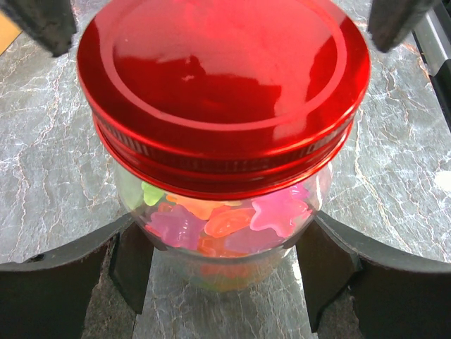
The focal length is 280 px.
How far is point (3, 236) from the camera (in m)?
0.176
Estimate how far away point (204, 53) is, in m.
0.058
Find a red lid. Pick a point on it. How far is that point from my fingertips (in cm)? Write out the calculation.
Where the fingertips would meet: pixel (226, 205), depth: about 14.9 cm
Red lid: pixel (221, 99), depth: about 5.2 cm
Forward = object depth - fingertip depth = 5.2 - 14.9 = -9.7 cm
Right of the fingertips: about 0.0 cm
Down from the fingertips: about -3.2 cm
Straight-line distance = sqrt(forward^2 + right^2 + down^2) = sqrt((-9.7)^2 + 0.0^2 + (-3.2)^2) = 10.2 cm
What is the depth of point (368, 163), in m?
0.195
